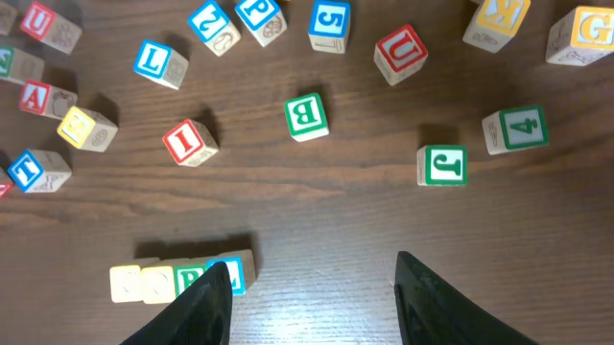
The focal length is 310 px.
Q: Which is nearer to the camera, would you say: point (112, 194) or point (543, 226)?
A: point (543, 226)
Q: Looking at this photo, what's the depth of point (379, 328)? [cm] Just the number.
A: 26.2
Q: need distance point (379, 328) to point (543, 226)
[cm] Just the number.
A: 15.7
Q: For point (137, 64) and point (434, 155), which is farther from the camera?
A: point (137, 64)
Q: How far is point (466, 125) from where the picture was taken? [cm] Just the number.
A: 26.0
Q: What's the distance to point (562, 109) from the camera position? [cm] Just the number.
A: 25.0
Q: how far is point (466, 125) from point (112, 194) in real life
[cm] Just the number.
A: 33.5
